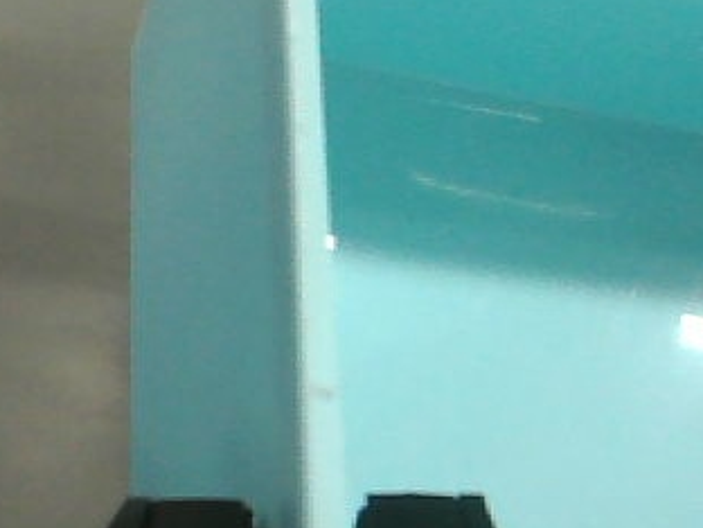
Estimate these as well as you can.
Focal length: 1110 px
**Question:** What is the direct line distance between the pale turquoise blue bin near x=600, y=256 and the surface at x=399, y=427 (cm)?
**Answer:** roughly 6.6 cm

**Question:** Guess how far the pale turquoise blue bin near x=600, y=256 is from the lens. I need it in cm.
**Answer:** roughly 26.5 cm

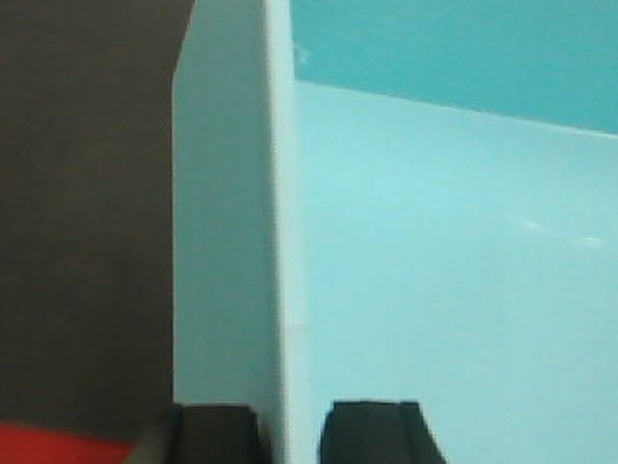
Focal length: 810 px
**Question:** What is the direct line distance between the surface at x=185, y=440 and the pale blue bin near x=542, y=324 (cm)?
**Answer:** roughly 17.2 cm

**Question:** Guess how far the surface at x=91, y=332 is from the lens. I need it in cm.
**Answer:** roughly 52.4 cm

